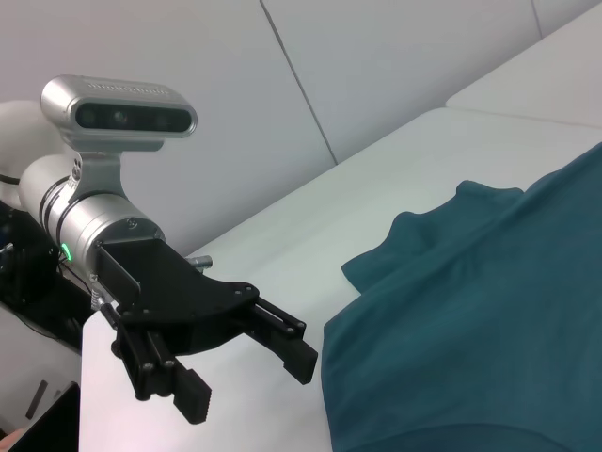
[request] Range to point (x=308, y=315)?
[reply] 0.529 m.
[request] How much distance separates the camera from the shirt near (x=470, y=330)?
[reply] 0.408 m.
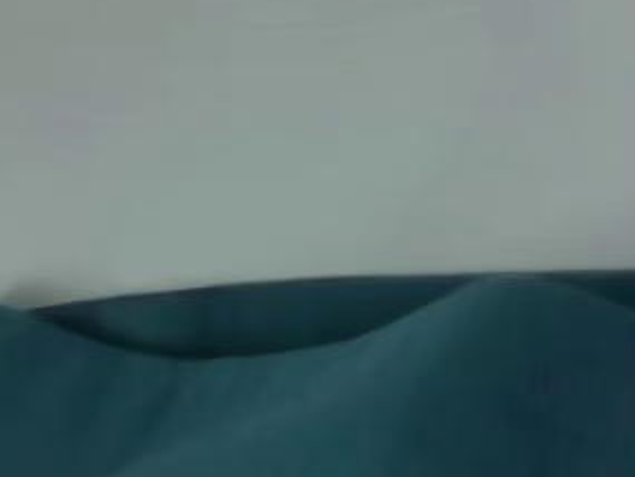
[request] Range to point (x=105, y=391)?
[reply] 0.361 m.
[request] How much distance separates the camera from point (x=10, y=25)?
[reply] 0.457 m.
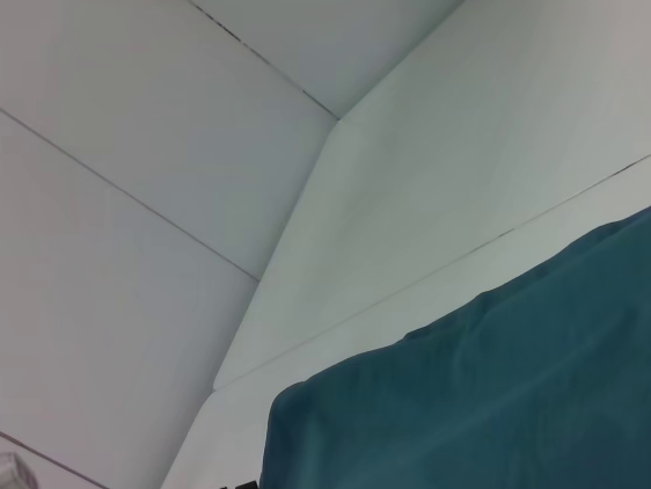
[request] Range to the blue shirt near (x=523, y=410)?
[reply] 0.405 m.
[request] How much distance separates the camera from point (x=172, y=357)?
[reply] 1.036 m.
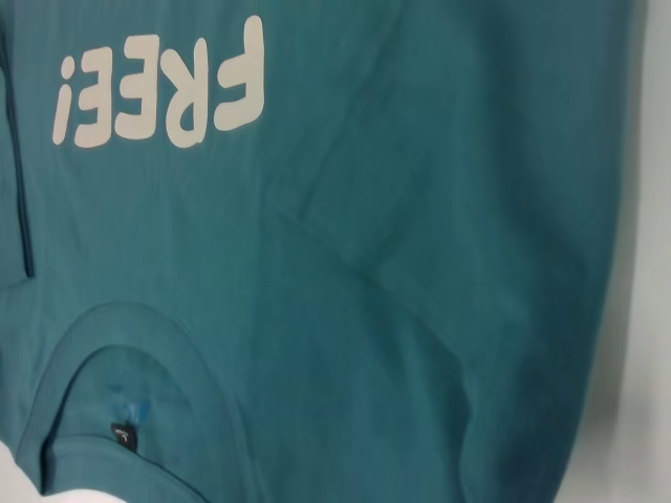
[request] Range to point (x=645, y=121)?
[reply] 0.192 m.
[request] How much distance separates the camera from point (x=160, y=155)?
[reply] 0.322 m.
